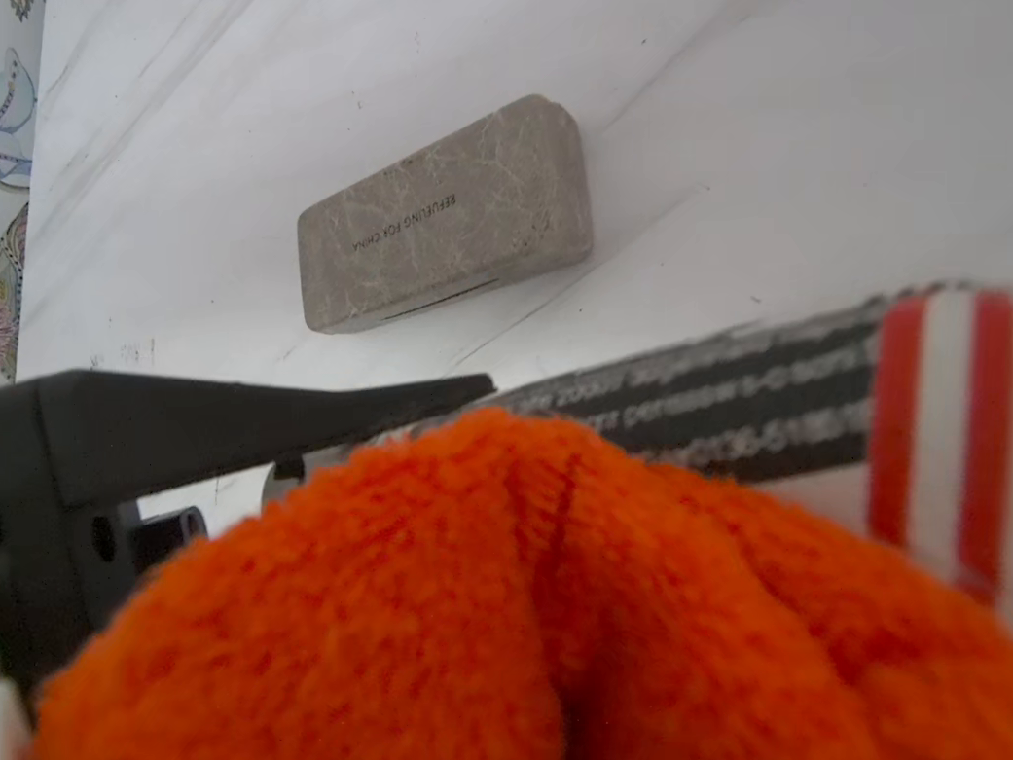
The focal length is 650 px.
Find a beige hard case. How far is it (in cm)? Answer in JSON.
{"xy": [446, 214], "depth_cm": 30.0}
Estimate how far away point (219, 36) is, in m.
0.478
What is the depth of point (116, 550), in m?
0.112
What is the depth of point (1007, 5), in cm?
20.8
